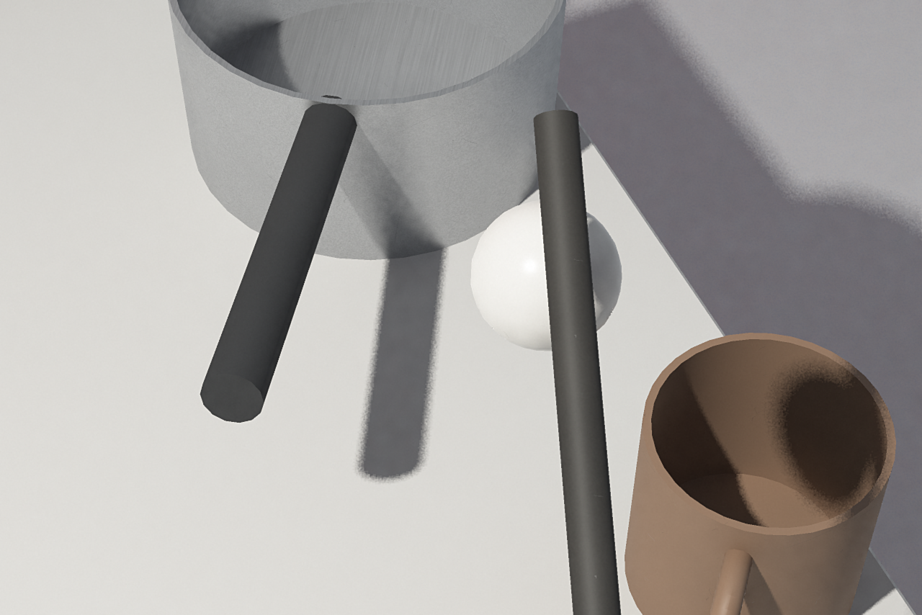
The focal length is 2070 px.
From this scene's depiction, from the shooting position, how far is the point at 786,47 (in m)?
2.090

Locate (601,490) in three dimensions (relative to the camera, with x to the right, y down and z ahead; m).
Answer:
(0.033, 0.043, 0.483)

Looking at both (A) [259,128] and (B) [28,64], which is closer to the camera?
(A) [259,128]

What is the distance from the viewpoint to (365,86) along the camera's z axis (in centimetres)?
95.6

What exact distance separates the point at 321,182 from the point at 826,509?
0.232 metres

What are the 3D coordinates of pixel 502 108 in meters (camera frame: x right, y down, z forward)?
(0.017, -0.082, 0.851)

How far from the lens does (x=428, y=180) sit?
33.83 inches

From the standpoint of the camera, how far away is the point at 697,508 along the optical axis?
2.311ft

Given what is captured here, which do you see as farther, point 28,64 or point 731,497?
point 28,64

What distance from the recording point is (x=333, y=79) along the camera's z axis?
3.146 feet

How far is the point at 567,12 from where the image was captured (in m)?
2.119

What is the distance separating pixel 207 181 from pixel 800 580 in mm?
337

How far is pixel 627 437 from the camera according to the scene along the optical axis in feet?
2.732

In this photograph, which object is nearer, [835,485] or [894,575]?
[835,485]

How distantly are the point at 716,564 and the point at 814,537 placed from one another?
0.038 m

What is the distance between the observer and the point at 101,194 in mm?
915

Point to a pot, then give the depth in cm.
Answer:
[385,147], 83.8 cm

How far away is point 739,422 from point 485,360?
4.69 inches
